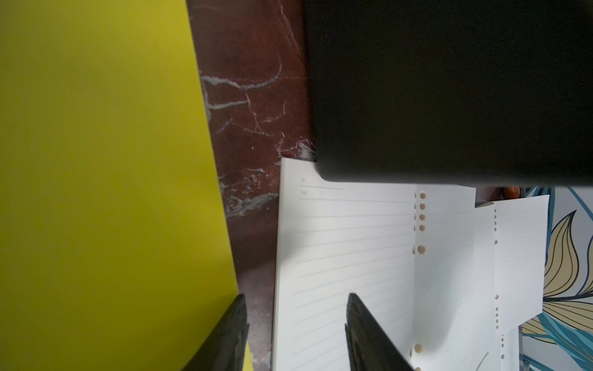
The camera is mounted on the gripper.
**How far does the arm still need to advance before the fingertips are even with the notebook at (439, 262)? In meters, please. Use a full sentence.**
The axial distance from the jaws to the notebook at (439, 262) is 0.099 m.

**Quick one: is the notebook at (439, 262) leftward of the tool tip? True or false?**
False

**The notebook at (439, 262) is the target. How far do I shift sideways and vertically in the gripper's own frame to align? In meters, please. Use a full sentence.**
The sideways and vertical offset from the gripper's axis to the notebook at (439, 262) is 0.153 m right and 0.080 m down.

